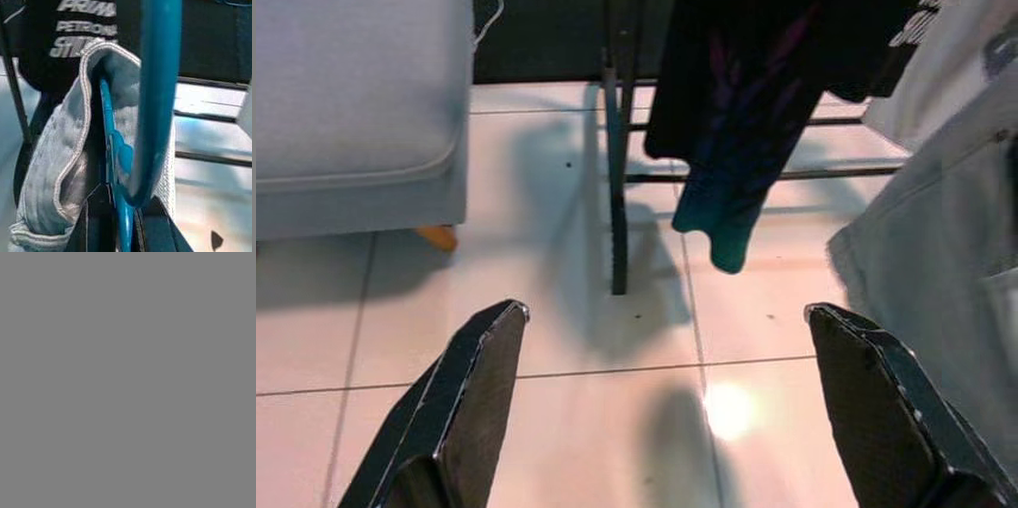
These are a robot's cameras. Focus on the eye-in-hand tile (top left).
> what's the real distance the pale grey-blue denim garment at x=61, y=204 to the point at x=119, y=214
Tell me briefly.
I get 0.050 m.
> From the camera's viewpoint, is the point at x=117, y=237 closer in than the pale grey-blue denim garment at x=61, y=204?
Yep.
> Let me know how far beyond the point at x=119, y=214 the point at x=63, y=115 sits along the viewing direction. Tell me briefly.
Approximately 0.059 m.
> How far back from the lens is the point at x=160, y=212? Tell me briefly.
Maybe 0.083 m.
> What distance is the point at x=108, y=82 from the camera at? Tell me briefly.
Roughly 0.139 m.
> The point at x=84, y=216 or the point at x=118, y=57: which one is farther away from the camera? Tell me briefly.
The point at x=118, y=57 is the more distant one.
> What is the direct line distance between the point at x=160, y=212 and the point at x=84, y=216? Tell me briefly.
The distance is about 0.017 m.
